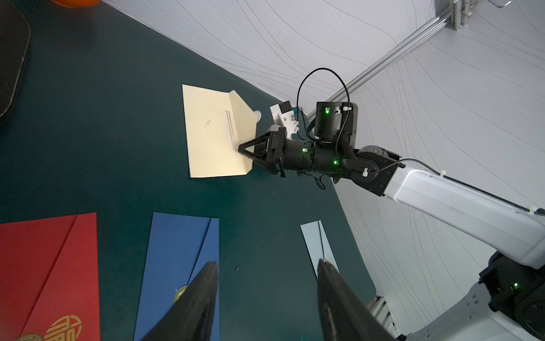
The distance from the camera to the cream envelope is 47 centimeters.
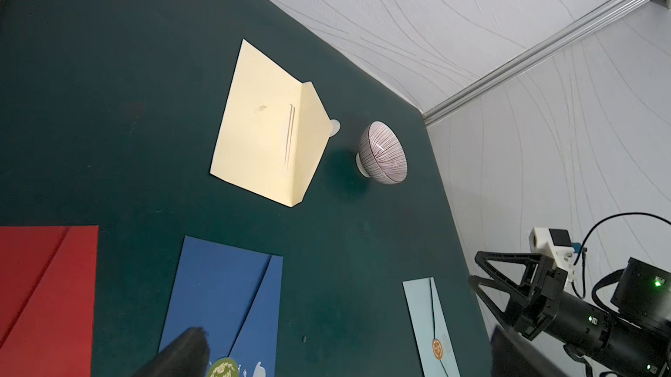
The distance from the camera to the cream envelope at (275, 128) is 41 centimeters.
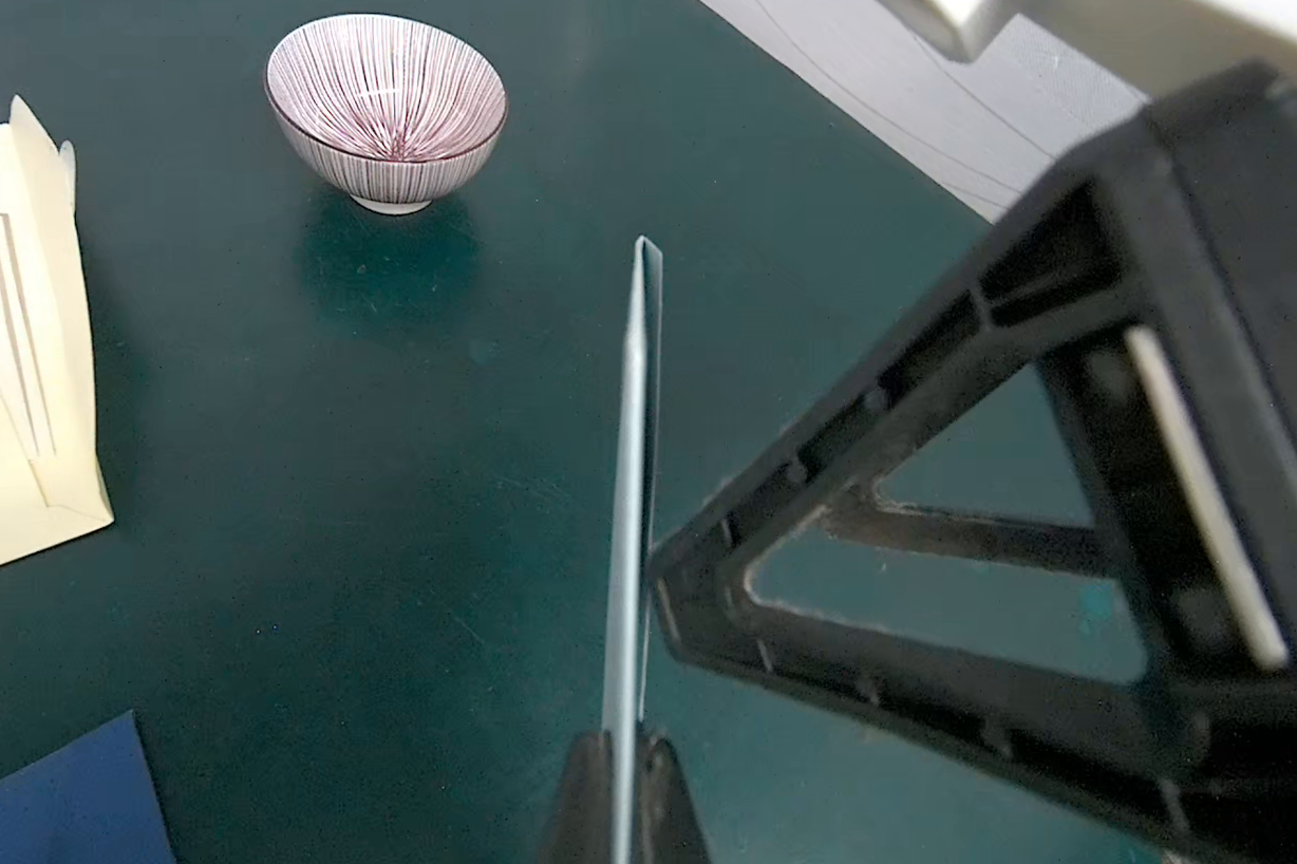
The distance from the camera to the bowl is 39 centimeters.
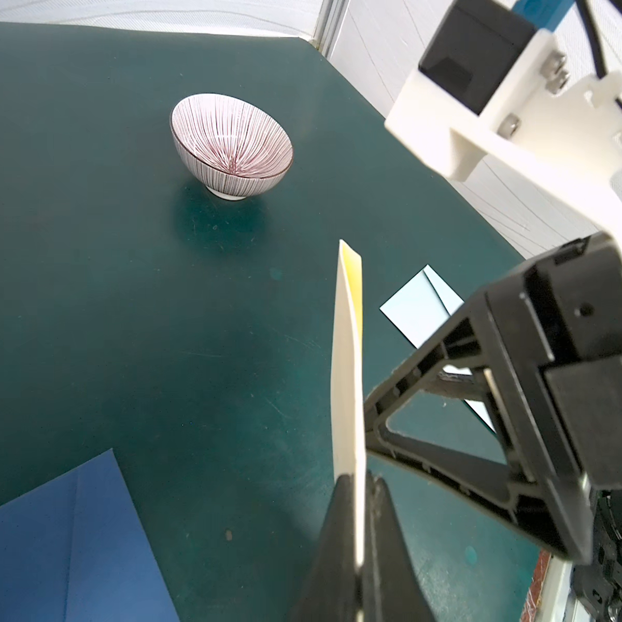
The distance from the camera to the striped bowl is 38 centimeters.
